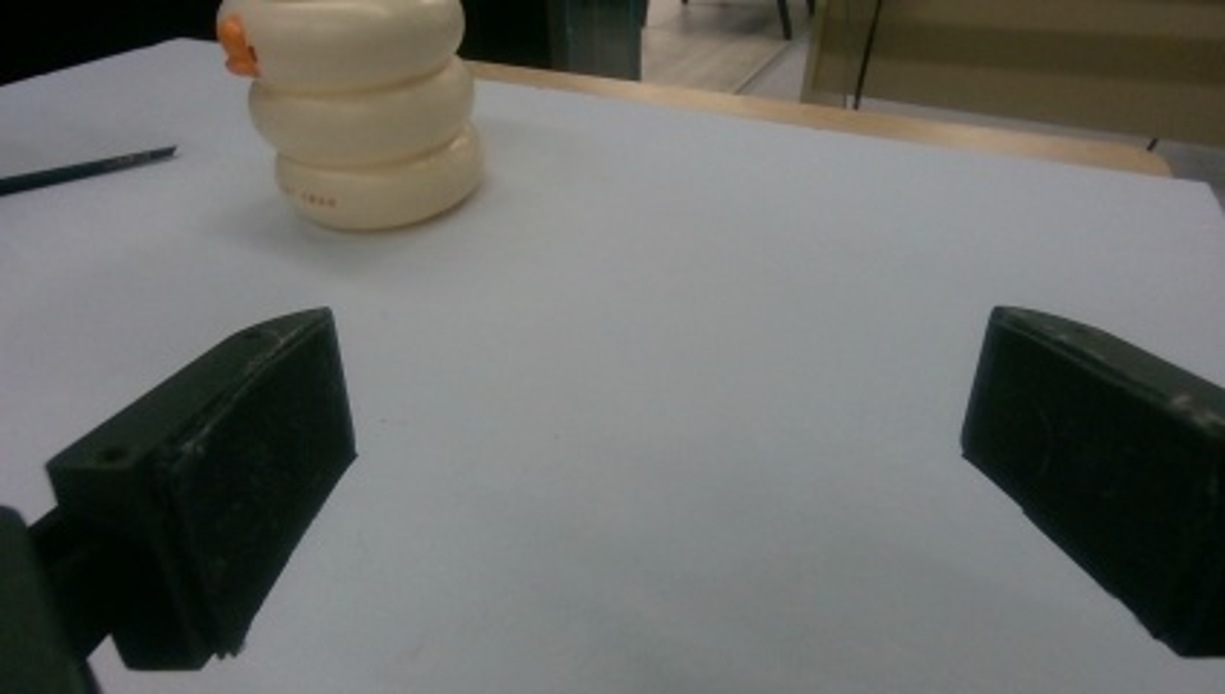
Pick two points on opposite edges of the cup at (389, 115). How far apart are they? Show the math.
Physical size ≈ 9.3 cm
Edges: (252, 115), (469, 115)
Size in pixels = 469 - 252 = 217 px
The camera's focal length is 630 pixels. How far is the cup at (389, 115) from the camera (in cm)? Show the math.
Distance from the camera = focal length × physical size / size in pixels = 630 × 9.3 / 217 = 27.0 cm
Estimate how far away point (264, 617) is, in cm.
15.5
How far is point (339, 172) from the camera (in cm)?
28.1
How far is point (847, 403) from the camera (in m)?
0.203
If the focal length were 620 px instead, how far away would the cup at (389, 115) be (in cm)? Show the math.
Distance from the camera = focal length × physical size / size in pixels = 620 × 9.3 / 217 = 26.6 cm
